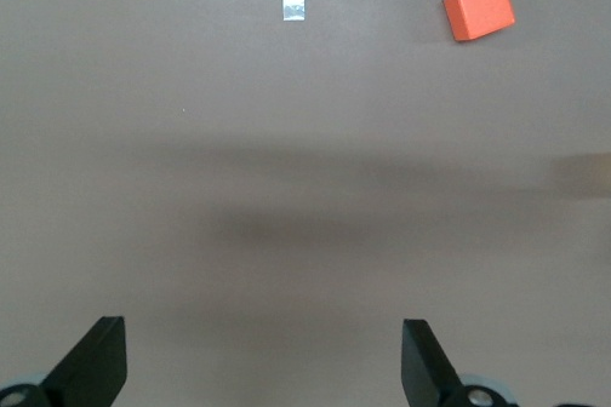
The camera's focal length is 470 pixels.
Operator: The red block seen at <480, 12>: offset from the fingertips, in the hand frame (inches)? Count right and up and forward as positive.
Robot: (7.9, 7.0, 13.1)
